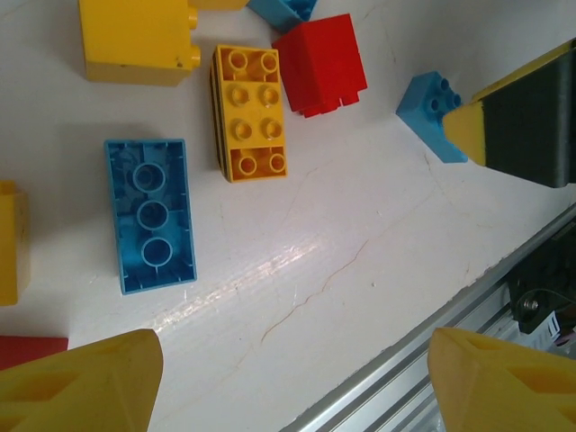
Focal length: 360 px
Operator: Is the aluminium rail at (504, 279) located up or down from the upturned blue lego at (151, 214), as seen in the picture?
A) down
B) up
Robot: A)
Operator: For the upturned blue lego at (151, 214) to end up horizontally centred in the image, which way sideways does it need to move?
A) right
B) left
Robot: A)
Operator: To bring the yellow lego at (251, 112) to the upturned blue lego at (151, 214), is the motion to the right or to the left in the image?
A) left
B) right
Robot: A)
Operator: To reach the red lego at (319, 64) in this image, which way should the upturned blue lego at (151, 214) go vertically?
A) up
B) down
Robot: A)
